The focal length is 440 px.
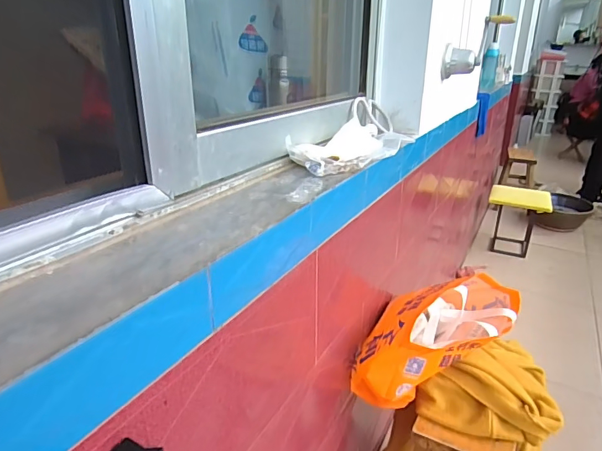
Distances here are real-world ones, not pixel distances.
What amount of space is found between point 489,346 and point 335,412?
1.178ft

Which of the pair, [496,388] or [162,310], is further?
[496,388]

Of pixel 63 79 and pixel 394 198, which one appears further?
pixel 63 79

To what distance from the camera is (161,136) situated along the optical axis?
1.599 ft

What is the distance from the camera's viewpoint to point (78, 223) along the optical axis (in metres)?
0.43

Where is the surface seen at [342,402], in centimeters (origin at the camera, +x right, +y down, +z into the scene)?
(8.0, 33.9, 84.1)

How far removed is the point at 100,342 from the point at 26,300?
85 mm

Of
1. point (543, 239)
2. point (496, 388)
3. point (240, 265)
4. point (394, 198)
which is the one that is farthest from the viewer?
point (543, 239)

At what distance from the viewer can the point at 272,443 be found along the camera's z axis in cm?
60.8

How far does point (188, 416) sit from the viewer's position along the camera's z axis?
426mm

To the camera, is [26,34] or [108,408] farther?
[26,34]

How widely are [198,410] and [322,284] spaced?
10.57 inches

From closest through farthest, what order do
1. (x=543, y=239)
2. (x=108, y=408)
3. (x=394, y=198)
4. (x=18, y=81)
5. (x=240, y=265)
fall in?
1. (x=108, y=408)
2. (x=240, y=265)
3. (x=394, y=198)
4. (x=18, y=81)
5. (x=543, y=239)

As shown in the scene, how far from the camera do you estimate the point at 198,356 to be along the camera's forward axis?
42.4 centimetres

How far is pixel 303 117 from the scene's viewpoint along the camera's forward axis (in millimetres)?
741

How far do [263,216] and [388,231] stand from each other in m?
0.45

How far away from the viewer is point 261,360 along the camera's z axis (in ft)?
1.75

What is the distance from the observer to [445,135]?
4.061 ft

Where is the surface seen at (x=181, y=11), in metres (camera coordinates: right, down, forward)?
(-0.125, -0.226, 0.477)

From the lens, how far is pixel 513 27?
2.32 m

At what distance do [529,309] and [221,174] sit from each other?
1.70 metres

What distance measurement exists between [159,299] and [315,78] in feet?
2.84

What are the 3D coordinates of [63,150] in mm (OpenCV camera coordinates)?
(-759, -242, 1494)
